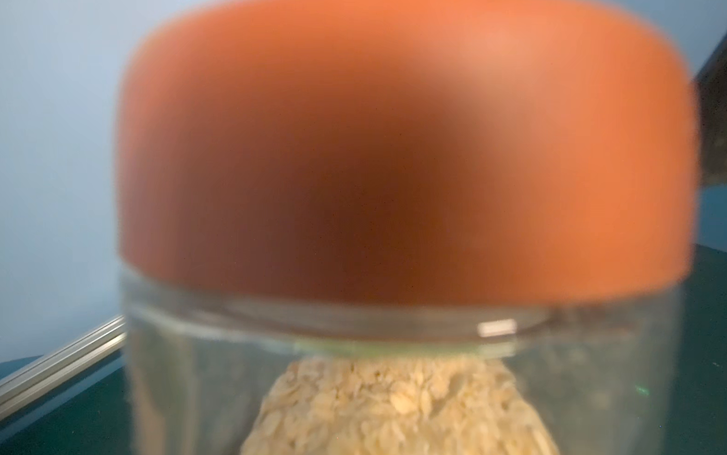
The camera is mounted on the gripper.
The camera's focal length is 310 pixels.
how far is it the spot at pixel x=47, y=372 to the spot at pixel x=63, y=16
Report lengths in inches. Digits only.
14.7
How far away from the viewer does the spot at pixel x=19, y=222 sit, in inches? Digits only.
14.1
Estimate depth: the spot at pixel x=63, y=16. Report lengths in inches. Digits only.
13.0
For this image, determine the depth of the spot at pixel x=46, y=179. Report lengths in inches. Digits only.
14.2
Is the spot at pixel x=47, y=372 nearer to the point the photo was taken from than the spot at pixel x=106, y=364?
yep
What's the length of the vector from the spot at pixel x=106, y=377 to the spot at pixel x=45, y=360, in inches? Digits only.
2.9
